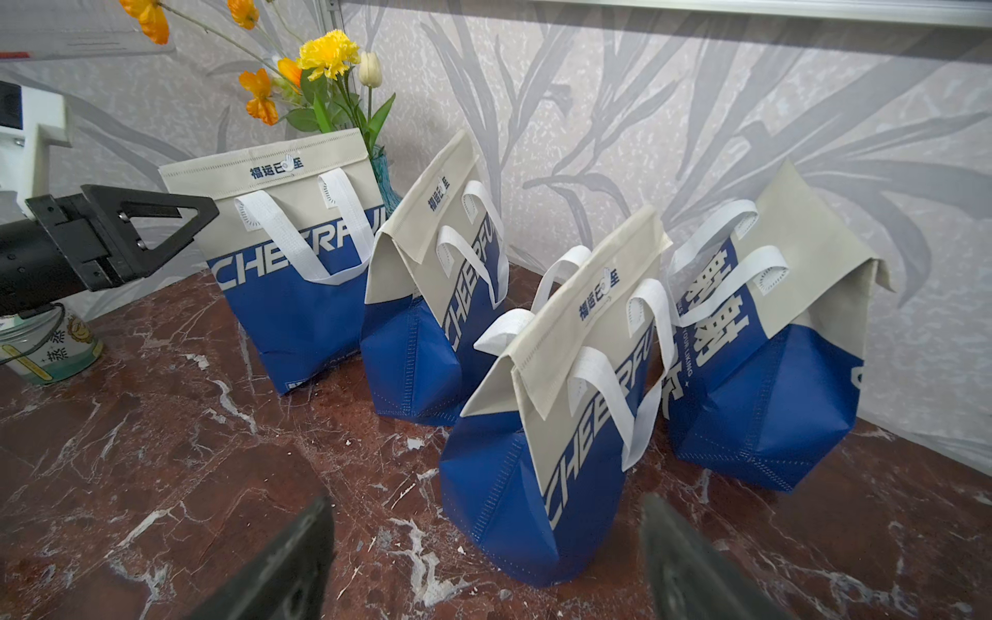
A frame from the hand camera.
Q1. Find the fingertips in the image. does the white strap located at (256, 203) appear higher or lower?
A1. higher

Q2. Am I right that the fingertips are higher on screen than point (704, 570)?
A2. yes

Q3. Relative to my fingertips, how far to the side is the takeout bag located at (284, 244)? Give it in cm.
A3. left: 21.1 cm

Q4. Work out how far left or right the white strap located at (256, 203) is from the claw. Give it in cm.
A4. left: 22.9 cm

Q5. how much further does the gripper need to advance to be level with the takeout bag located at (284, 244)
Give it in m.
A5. 0.289 m

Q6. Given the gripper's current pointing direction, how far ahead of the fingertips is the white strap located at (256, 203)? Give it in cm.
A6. 28.9 cm

